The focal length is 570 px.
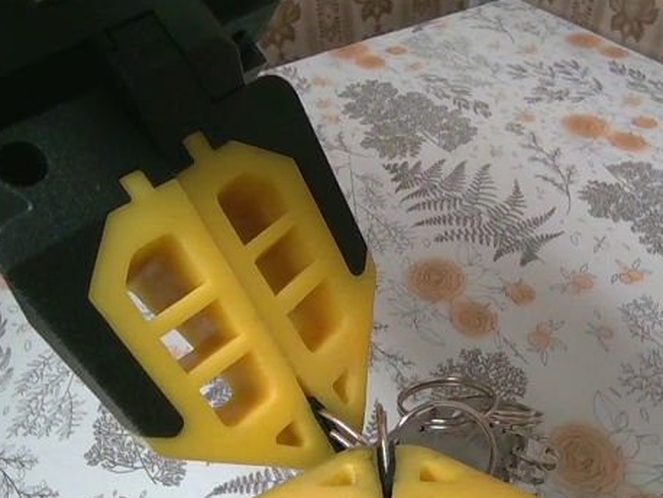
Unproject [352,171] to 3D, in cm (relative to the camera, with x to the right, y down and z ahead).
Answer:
(1.8, -6.5, 48.2)

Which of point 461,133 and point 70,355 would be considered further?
point 461,133

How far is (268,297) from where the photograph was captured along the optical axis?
9.6cm

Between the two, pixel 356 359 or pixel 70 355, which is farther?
pixel 356 359

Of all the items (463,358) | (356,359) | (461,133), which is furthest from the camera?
(461,133)

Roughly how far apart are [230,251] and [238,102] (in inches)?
0.92

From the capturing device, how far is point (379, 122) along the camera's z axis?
53.4cm

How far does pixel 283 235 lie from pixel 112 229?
28 millimetres

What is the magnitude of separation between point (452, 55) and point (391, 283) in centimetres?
34.8

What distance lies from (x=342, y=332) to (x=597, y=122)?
483 mm

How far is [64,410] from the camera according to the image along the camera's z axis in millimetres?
339

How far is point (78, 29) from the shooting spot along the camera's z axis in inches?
3.12

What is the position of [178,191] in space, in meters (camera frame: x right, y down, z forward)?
(-0.022, -0.008, 0.085)

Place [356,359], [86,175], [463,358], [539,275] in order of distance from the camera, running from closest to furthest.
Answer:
[86,175] → [356,359] → [463,358] → [539,275]

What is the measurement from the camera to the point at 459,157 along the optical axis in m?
0.48

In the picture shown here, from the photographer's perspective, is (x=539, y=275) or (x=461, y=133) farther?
(x=461, y=133)

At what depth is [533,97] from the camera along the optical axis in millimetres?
543

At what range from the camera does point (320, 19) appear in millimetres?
716

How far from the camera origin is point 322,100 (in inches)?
22.53

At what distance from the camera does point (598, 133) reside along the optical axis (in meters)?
0.49

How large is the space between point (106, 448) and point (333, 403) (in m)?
0.26

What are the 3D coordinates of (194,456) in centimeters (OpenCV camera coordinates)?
(-2.1, 3.3, 9.0)

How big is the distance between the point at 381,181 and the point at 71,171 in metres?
0.40
